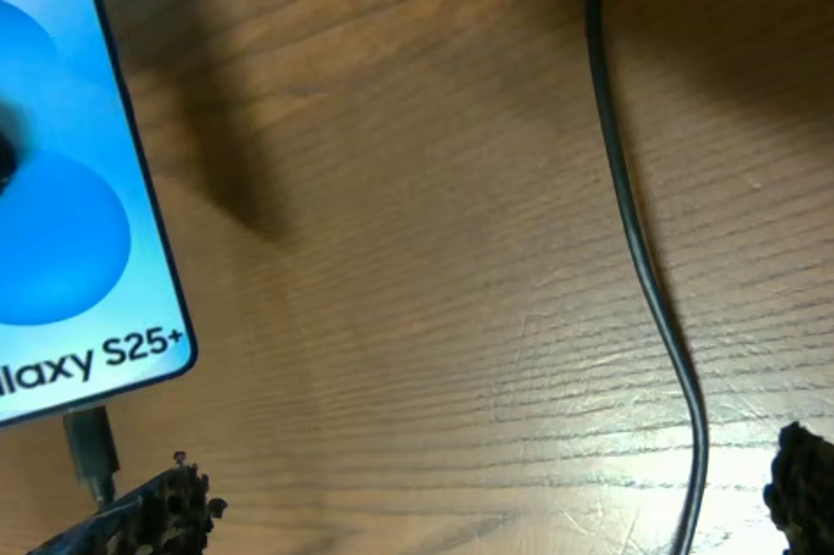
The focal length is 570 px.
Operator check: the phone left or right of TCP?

left

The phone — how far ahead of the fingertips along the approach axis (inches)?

3.1 inches

